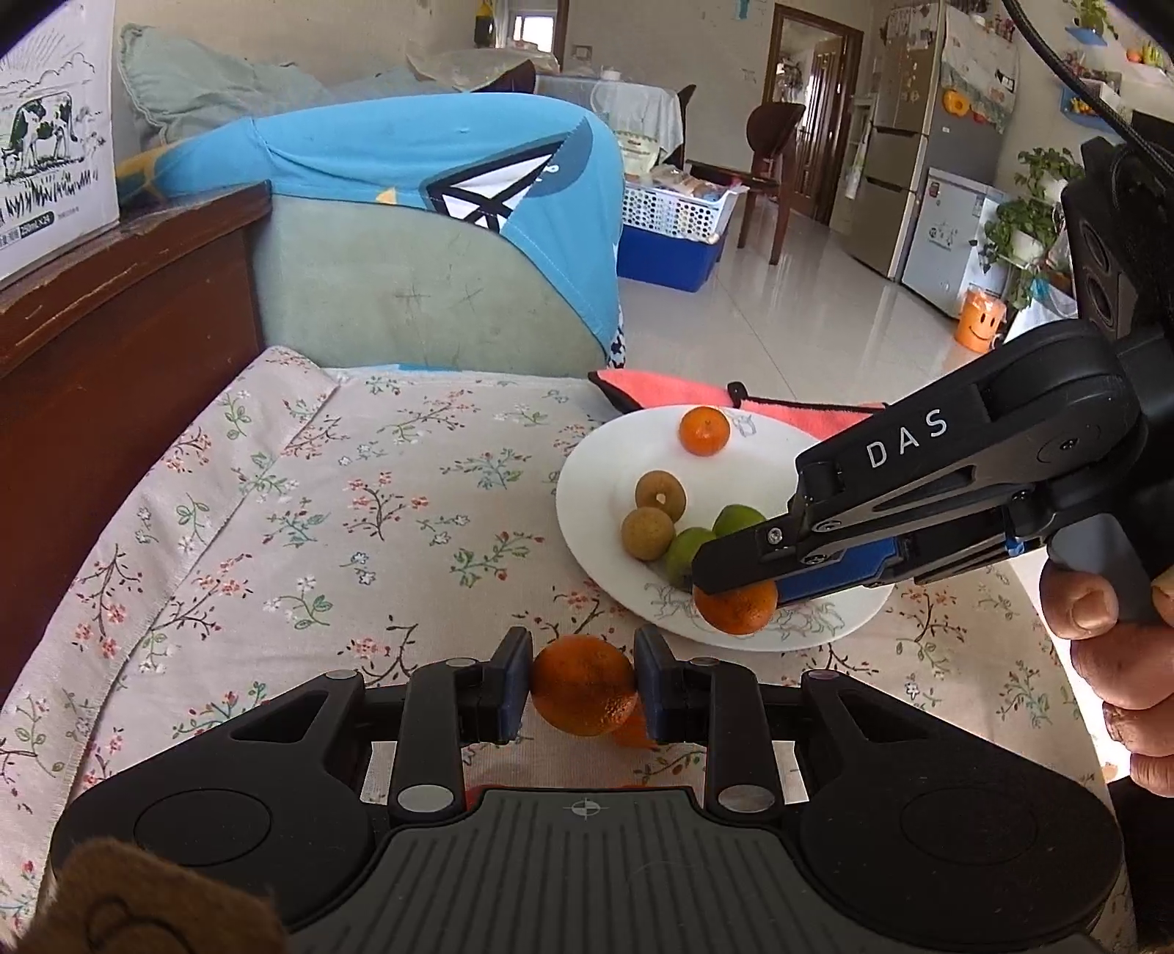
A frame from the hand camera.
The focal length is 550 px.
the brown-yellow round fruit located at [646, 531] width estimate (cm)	2.6
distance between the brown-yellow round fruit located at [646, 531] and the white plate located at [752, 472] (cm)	11.6
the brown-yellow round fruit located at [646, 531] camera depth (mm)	269
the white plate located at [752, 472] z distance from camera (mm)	347
